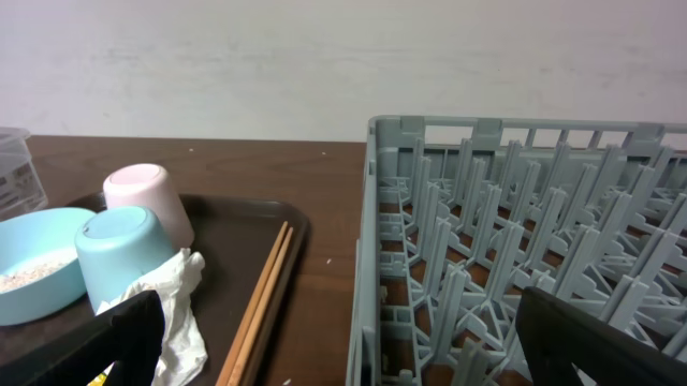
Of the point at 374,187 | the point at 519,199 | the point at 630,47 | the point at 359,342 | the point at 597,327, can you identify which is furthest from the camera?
the point at 630,47

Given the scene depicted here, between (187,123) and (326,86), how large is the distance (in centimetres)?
25.9

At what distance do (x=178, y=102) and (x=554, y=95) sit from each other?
0.616 meters

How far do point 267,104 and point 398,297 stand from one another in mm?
409

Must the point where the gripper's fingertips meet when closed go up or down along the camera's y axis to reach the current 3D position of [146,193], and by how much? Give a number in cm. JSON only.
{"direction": "up", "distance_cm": 3.3}

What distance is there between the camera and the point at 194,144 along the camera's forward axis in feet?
1.993

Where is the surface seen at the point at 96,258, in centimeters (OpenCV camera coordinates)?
(-17.1, 4.7, 24.1)

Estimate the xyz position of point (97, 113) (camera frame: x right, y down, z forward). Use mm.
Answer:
(-435, -141, 617)

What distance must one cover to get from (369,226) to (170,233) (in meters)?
0.212

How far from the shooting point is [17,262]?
13.02 inches

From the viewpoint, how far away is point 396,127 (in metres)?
0.424

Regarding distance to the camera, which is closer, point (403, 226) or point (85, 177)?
point (403, 226)

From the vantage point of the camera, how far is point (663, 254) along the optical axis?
0.823 feet

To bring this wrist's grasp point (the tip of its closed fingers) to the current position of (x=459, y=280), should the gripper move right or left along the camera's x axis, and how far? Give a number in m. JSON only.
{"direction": "right", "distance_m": 0.072}

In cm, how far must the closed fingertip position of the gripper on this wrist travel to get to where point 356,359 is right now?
7.1

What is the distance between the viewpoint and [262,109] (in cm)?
59.2

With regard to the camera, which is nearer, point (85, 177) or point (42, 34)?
point (85, 177)

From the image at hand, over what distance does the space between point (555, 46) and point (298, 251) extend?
479 mm

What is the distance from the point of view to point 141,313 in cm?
8.5

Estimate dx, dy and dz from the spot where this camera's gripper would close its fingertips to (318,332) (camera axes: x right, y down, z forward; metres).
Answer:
(-0.017, 0.078, 0.184)

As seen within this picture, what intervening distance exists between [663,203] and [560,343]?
1.413ft

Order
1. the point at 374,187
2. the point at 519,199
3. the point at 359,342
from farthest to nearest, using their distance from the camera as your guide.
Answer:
the point at 519,199
the point at 374,187
the point at 359,342

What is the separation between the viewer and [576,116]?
0.556 m

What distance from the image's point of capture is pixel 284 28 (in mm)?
525

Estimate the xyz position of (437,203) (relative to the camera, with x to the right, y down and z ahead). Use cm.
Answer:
(8.4, 1.0, 30.0)

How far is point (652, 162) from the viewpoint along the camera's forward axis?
0.370 m
